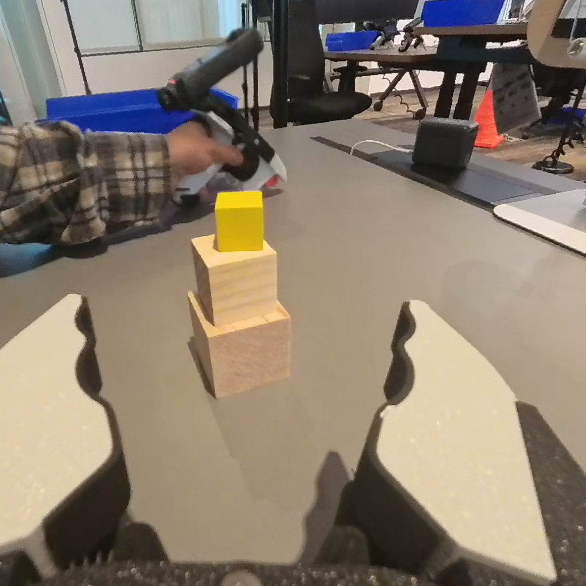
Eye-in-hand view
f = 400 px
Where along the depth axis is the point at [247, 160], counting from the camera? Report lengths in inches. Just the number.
19.1
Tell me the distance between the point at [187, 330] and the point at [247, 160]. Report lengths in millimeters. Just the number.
262
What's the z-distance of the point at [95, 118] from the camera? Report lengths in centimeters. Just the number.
51.7
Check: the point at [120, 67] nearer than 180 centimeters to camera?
no
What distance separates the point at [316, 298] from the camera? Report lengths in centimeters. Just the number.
34.3
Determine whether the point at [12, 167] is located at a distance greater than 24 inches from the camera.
no
